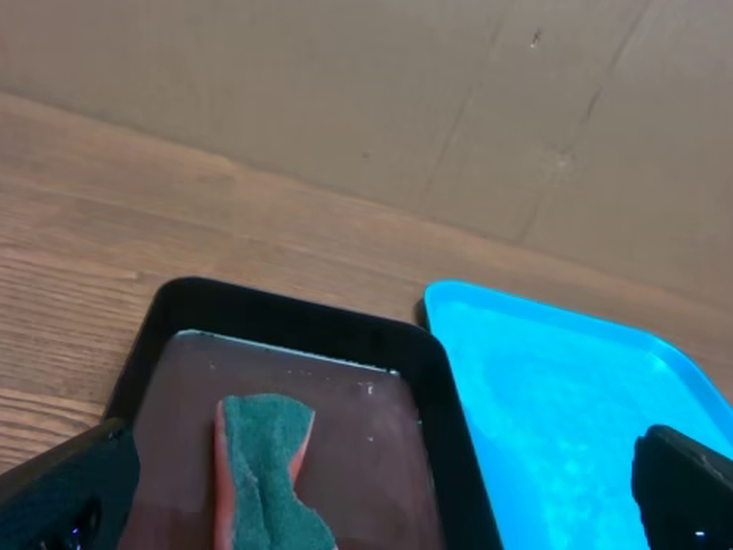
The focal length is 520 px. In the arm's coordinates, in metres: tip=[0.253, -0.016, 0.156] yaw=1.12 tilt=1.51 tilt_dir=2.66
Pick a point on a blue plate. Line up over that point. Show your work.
Blue plate: at (569, 378)
Where the gripper would land: below the image
Gap right in the image ~ 0.229 m
Gap up in the image ~ 0.269 m
Image right, in the arm's axes = (cos(yaw), sin(yaw)) = (cos(1.12), sin(1.12)) = (0.436, 0.900)
Image up, in the arm's axes = (-sin(yaw), cos(yaw)) = (-0.900, 0.436)
Move = gap right * image right + gap up * image up = 0.229 * (0.436, 0.900) + 0.269 * (-0.900, 0.436) = (-0.142, 0.323) m
Goal = tip + move = (0.253, -0.016) + (-0.142, 0.323) = (0.111, 0.307) m
Length of the move = sqrt((-0.142)**2 + 0.323**2) = 0.353 m
Lined up before moving (within 0.02 m)? 0.353 >= 0.02, so no
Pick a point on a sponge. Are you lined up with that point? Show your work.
Sponge: at (264, 520)
Where the gripper would land: below the image
Gap right in the image ~ -0.003 m
Gap up in the image ~ 0.073 m
Image right, in the arm's axes = (cos(yaw), sin(yaw)) = (cos(1.12), sin(1.12)) = (0.436, 0.900)
Image up, in the arm's axes = (-sin(yaw), cos(yaw)) = (-0.900, 0.436)
Move = gap right * image right + gap up * image up = -0.003 * (0.436, 0.900) + 0.073 * (-0.900, 0.436) = (-0.067, 0.029) m
Goal = tip + move = (0.253, -0.016) + (-0.067, 0.029) = (0.186, 0.013) m
Length of the move = sqrt((-0.067)**2 + 0.029**2) = 0.073 m
Lined up (within 0.02 m)? 0.073 >= 0.02, so no
